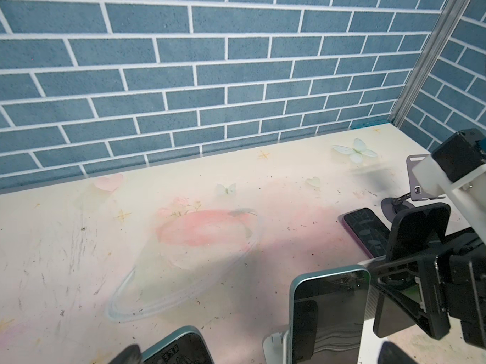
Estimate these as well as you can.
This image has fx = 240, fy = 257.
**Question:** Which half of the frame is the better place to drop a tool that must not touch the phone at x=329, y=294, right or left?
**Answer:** Left

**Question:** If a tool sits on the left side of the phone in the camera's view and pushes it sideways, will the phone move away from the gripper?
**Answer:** Yes

